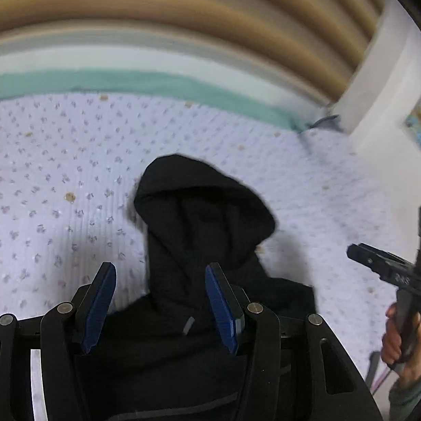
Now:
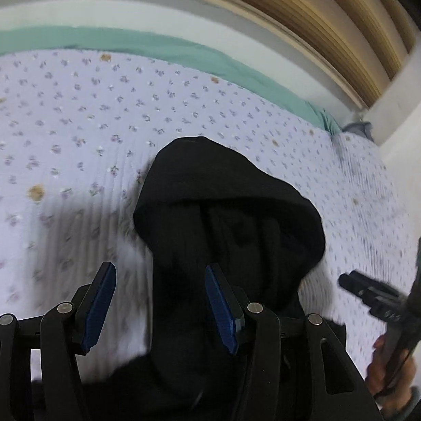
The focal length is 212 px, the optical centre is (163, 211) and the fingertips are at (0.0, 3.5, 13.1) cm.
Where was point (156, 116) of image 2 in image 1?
[144, 139]
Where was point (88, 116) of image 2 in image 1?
[97, 144]
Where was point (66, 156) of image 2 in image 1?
[86, 173]
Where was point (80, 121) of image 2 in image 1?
[92, 148]
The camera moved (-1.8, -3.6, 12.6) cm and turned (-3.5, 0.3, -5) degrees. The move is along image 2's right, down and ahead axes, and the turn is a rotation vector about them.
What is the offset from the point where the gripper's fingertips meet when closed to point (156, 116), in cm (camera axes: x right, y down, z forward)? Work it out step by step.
In image 1: (144, 139)
Lens distortion: small
With the camera's turn undone = (144, 139) rotated by (3.5, -0.3, 5) degrees = (149, 123)
Parallax in x = 149 - 156 = -7 px, too small to triangulate
Depth by eye ~ 29.4 cm
Right of the camera ~ -1.1 cm
Down from the camera ~ -14.2 cm
From the fingertips = (right, down, depth) - fingertips = (-1.1, -14.2, 29.4) - (0.0, 3.5, 13.1) = (-1.1, -17.7, 16.3) cm
If I closed now, would that point be between the fingertips? no
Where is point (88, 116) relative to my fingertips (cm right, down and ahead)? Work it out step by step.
In image 1: (97, 144)
Lens distortion: too large to triangulate
Depth by eye ~ 25.5 cm
Right of the camera ~ -10.2 cm
Down from the camera ~ -12.9 cm
From the fingertips = (right, down, depth) - fingertips = (-10.2, -12.9, 25.5) - (0.0, 3.5, 13.1) = (-10.2, -16.4, 12.4) cm
If I closed now, would that point be between the fingertips? no
